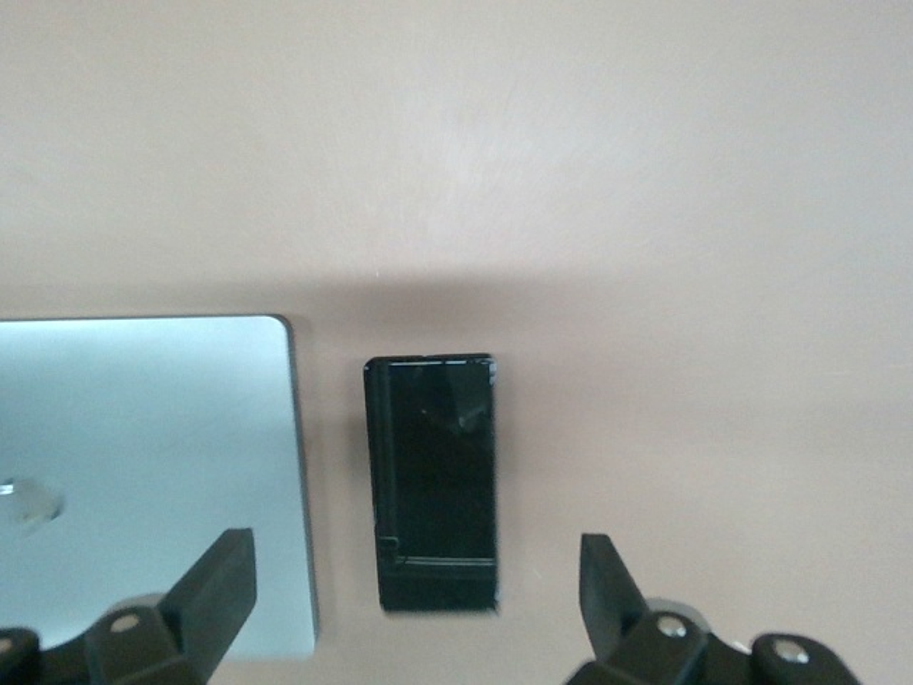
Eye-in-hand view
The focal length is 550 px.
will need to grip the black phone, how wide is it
2.6 inches
